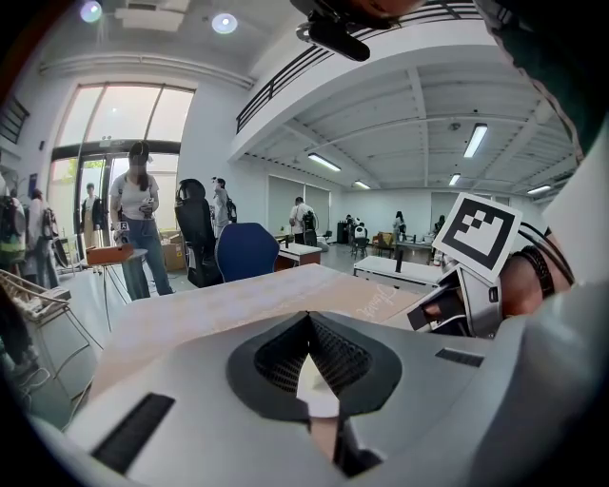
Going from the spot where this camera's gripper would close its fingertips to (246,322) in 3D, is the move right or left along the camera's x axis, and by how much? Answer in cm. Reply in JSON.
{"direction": "left", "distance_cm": 11.4}

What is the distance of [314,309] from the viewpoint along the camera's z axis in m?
0.28

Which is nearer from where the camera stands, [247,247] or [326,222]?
[247,247]

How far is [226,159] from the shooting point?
2.98m

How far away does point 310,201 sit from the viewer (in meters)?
5.23

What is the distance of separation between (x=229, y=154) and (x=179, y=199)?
285.3 centimetres

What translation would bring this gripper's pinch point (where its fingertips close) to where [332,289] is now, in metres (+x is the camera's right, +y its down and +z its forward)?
(0.064, 0.075, 0.268)

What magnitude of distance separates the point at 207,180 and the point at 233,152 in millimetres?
868

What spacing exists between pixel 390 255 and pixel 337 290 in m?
4.80

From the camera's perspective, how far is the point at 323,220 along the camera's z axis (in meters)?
5.71

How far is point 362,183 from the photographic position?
4.60 m

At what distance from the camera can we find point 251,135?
2094mm

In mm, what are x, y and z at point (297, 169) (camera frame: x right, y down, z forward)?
(-299, -2469, 4537)

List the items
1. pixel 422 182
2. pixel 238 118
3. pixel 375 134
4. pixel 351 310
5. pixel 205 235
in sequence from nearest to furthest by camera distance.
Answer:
pixel 351 310, pixel 205 235, pixel 375 134, pixel 238 118, pixel 422 182

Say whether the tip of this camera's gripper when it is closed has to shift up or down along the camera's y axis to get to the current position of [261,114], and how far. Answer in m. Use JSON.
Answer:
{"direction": "up", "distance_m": 2.196}

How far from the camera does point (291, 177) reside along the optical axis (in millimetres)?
4453

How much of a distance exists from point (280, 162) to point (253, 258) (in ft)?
12.67

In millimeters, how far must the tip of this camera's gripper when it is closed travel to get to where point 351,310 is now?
213

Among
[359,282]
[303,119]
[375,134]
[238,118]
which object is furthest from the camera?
[238,118]

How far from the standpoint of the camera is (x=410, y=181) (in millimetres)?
4299

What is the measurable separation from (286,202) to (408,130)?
3.70 meters

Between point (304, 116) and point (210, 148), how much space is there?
91.98 inches

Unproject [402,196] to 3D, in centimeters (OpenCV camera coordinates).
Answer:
(354.4, -171.8, 461.3)

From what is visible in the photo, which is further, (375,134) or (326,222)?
(326,222)

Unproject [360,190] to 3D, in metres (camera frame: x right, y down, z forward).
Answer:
(2.161, -2.090, 5.374)

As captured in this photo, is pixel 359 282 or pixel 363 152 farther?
pixel 363 152

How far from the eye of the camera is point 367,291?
36.1cm
